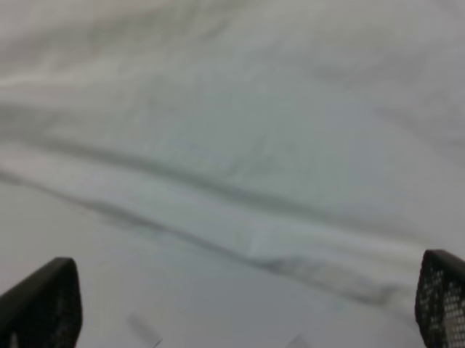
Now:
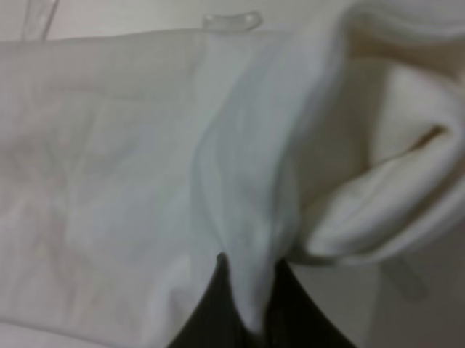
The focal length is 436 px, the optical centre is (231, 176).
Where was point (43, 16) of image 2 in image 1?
out of view
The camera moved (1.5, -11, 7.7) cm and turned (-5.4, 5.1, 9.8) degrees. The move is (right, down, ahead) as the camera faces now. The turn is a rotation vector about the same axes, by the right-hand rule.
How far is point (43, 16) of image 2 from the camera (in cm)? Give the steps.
Same point in image 1: out of view, so can't triangulate
Depth by eye ≈ 23.2 cm
